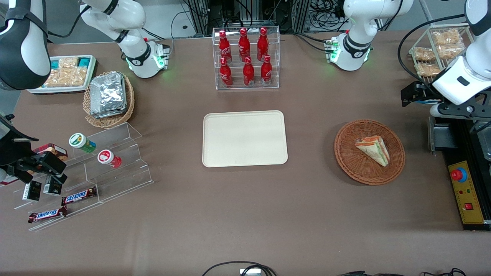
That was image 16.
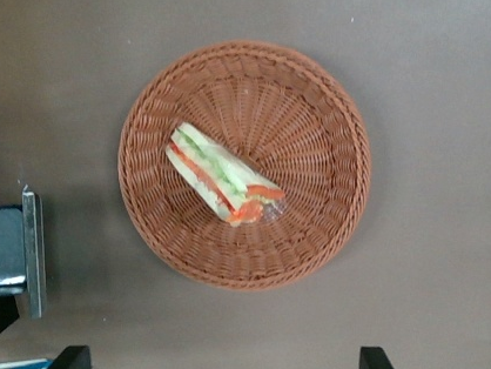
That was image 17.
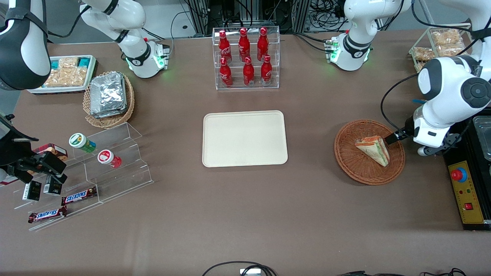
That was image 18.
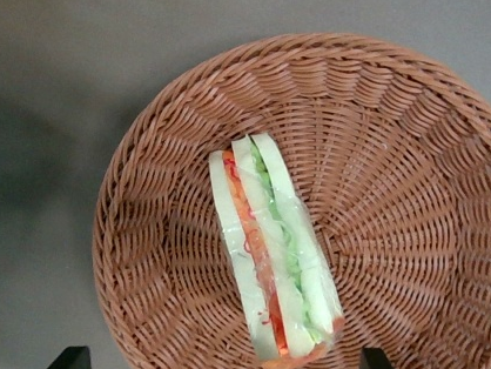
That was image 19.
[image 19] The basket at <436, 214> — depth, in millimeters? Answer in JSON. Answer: {"answer_mm": 316}
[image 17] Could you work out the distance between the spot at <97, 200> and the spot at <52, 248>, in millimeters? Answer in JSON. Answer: {"answer_mm": 97}
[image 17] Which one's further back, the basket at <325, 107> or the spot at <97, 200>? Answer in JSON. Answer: {"answer": "spot at <97, 200>"}
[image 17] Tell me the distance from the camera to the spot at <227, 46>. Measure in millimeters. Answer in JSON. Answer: {"answer_mm": 502}
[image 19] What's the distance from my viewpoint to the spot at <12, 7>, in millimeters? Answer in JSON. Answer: {"answer_mm": 338}
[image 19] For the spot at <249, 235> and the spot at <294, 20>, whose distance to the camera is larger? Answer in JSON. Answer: {"answer": "spot at <294, 20>"}
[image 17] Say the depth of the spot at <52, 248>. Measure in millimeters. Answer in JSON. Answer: {"answer_mm": 627}
